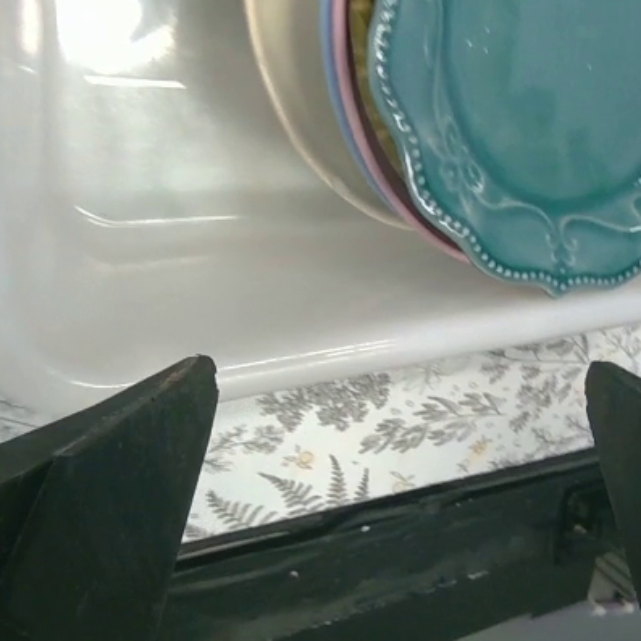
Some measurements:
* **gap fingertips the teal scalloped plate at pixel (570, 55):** 166 millimetres.
